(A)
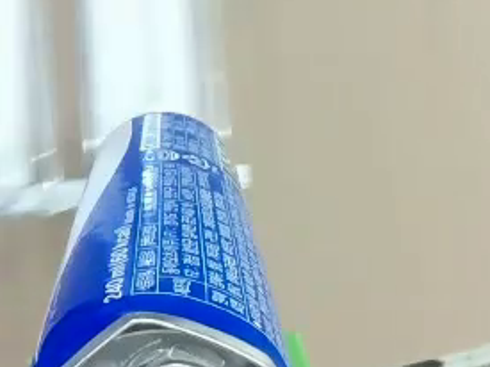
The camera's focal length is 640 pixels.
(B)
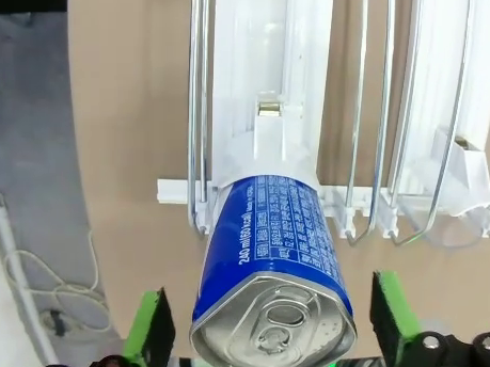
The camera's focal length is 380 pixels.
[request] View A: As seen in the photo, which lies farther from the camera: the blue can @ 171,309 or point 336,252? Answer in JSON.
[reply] {"value": "point 336,252"}
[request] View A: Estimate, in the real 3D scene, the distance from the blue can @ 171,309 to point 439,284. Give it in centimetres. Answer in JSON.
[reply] {"value_cm": 43.2}
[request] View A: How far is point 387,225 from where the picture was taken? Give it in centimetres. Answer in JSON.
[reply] {"value_cm": 48.3}
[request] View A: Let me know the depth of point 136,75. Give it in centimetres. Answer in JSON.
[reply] {"value_cm": 43.1}
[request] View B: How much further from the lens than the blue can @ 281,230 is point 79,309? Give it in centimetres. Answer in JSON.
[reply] {"value_cm": 137.6}
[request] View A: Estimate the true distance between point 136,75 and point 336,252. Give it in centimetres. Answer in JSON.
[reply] {"value_cm": 19.3}
